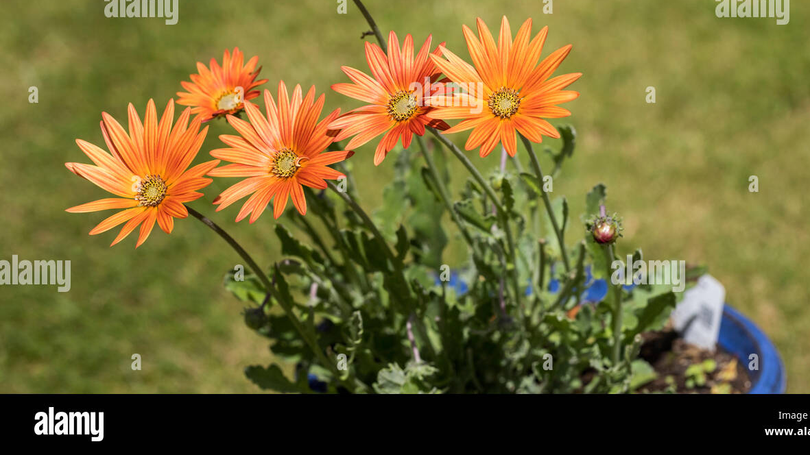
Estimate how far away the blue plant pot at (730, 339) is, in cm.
159.9
